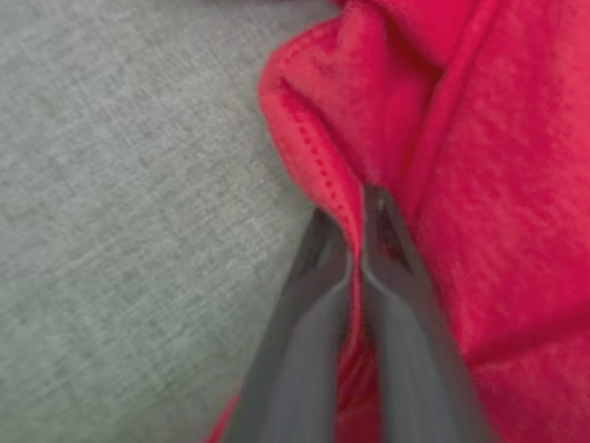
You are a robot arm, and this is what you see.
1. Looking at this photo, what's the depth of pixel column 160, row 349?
3.6 inches or so.
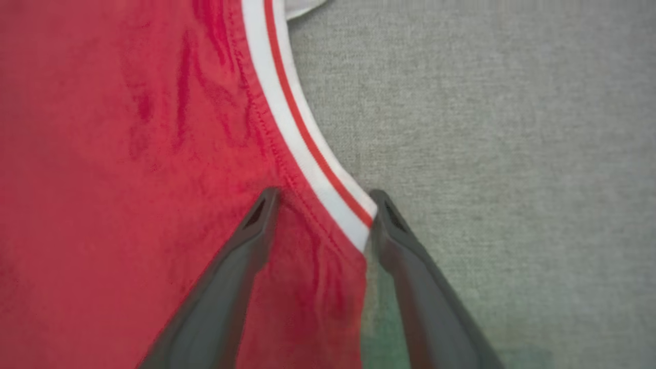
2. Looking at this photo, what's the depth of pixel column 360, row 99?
4.1 inches or so.
